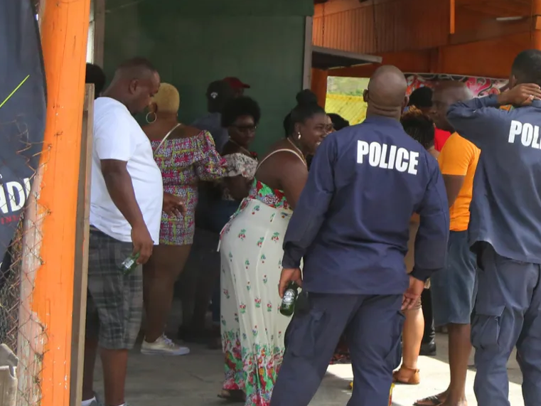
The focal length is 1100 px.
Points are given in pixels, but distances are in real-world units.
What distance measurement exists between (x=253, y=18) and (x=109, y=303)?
21.9ft

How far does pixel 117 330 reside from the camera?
18.6ft

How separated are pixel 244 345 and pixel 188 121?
18.8 feet

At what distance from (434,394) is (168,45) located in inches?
236

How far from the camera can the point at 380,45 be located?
592 inches

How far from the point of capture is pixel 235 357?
21.1ft

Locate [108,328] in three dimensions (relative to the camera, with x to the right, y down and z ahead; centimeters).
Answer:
(-81, 62, 567)

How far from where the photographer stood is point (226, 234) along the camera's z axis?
20.6 ft

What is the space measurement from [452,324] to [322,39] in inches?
433

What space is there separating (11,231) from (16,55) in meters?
0.75

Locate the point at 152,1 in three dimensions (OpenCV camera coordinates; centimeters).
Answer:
(-126, -215, 1177)

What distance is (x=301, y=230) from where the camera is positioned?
5061 mm

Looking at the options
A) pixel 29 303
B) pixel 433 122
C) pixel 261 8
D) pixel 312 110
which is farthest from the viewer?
pixel 261 8

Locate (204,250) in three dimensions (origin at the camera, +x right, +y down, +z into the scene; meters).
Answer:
(-0.49, 0.35, 8.31)

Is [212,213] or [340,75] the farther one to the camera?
[340,75]

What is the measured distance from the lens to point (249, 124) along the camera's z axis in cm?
787

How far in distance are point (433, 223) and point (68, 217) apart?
1.68 m

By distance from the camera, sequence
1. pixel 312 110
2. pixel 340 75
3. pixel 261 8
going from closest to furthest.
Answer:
pixel 312 110, pixel 261 8, pixel 340 75

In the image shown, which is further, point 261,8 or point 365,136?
point 261,8

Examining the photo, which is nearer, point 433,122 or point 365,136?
point 365,136

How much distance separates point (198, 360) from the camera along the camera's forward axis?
7.89 m

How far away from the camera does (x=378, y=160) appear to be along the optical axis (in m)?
5.05

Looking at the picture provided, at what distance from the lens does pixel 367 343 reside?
515cm
